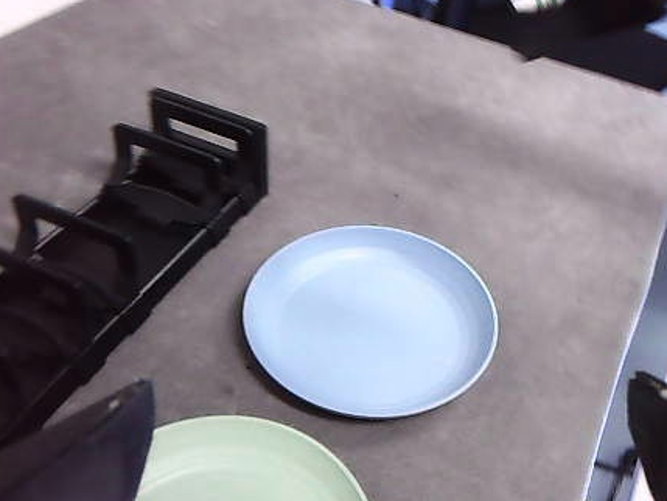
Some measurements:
Q1. For the blue plate at (x=370, y=321) to end up at the rack at (x=70, y=288), does it shift right or left?
A1. Left.

Q2. Would the blue plate at (x=370, y=321) turn out narrow enough for fingers spreading to 40 centimeters?
A2. Yes.

